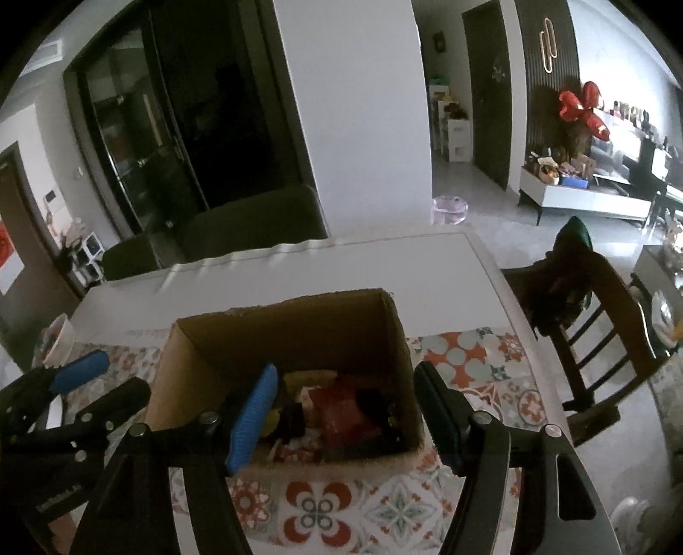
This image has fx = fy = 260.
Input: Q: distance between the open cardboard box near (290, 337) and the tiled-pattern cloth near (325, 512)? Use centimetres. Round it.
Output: 20
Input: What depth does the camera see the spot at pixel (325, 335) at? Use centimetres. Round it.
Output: 27
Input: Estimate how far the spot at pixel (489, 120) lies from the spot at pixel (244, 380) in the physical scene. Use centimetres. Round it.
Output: 313
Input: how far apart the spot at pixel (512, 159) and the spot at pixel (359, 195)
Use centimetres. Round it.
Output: 177
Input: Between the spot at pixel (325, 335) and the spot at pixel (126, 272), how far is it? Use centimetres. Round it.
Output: 88
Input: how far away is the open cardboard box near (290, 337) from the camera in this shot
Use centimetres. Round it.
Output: 27
